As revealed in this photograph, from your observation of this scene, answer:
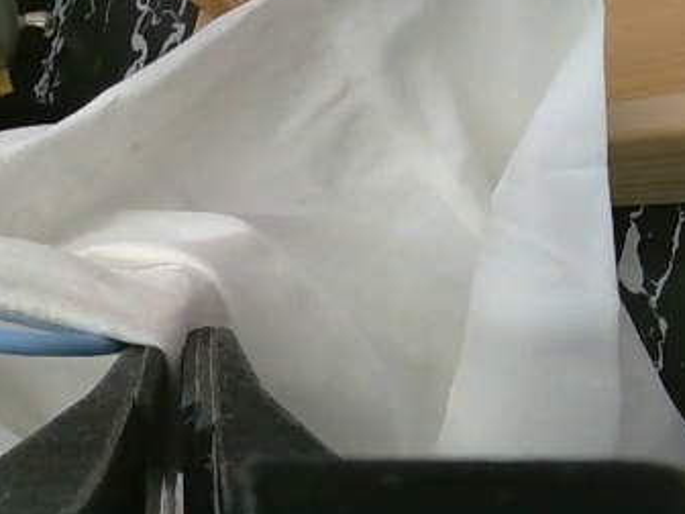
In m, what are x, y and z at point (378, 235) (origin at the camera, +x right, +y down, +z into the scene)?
(0.009, -0.006, 0.213)

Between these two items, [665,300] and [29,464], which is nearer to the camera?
[29,464]

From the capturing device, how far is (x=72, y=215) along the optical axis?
0.182 meters

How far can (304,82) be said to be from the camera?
0.206 metres

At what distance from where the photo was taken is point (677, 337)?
284 mm

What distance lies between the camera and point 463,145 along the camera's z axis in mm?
216

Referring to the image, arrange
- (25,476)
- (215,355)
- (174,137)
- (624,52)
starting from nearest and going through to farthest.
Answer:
(25,476)
(215,355)
(174,137)
(624,52)

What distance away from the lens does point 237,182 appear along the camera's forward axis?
7.96 inches

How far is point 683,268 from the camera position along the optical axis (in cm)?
29.1

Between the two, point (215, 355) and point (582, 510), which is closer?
point (582, 510)

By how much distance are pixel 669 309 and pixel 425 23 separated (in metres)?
0.140

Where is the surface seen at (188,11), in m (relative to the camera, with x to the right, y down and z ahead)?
(-0.108, -0.172, 0.550)

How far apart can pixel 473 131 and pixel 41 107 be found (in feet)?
1.428

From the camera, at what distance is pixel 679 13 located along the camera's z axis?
318mm

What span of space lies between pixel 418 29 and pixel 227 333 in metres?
0.112

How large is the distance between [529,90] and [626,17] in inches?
5.56

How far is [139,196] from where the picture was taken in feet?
0.622

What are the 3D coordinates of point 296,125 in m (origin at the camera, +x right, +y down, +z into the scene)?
(-0.012, -0.034, 0.207)

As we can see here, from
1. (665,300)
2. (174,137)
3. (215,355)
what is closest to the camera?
(215,355)

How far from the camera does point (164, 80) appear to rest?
0.614 feet

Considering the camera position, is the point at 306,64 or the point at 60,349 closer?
the point at 60,349

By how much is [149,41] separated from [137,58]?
0.015 m

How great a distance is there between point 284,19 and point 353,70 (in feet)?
0.075
